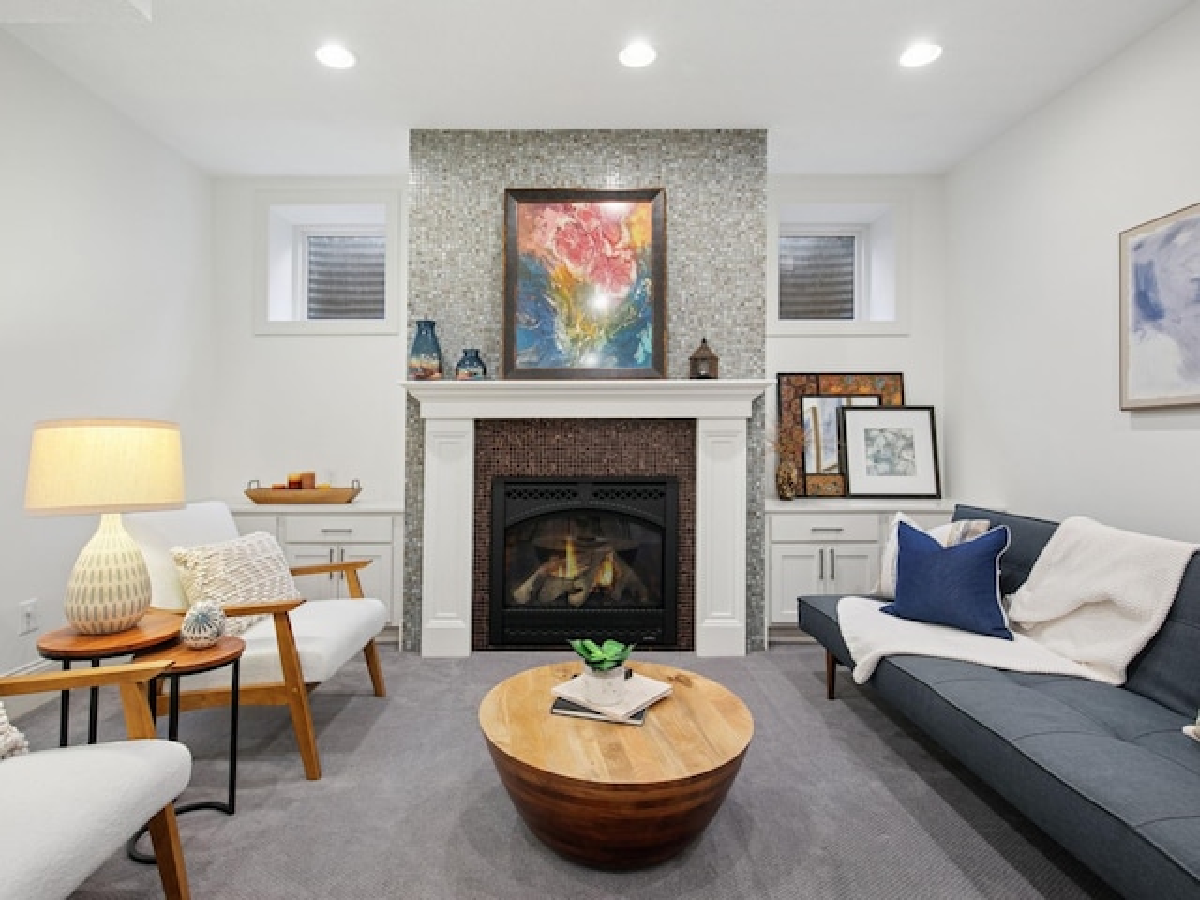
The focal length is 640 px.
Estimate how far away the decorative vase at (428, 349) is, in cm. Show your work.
Edge pixels: (425, 319), (425, 379)
True size: about 31.9 cm
Size in pixels = 379 - 319 = 60 px
Distance from the camera = focal length * true size / size in pixels = 640 * 31.9 / 60 = 340.3 cm
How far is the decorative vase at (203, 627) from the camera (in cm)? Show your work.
Edge pixels: (203, 600), (203, 649)
True size: about 14.6 cm
Size in pixels = 649 - 600 = 49 px
Distance from the camera = focal length * true size / size in pixels = 640 * 14.6 / 49 = 190.7 cm
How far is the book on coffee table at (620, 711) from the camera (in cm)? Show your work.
Edge pixels: (556, 685), (664, 698)
True size: about 33.5 cm
Size in pixels = sqrt((664 - 556)^2 + (698 - 685)^2) = 109 px
Distance from the camera = focal length * true size / size in pixels = 640 * 33.5 / 109 = 196.7 cm
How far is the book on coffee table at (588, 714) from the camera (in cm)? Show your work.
Edge pixels: (551, 705), (645, 719)
True size: about 27.9 cm
Size in pixels = sqrt((645 - 551)^2 + (719 - 705)^2) = 95 px
Distance from the camera = focal length * true size / size in pixels = 640 * 27.9 / 95 = 188.0 cm
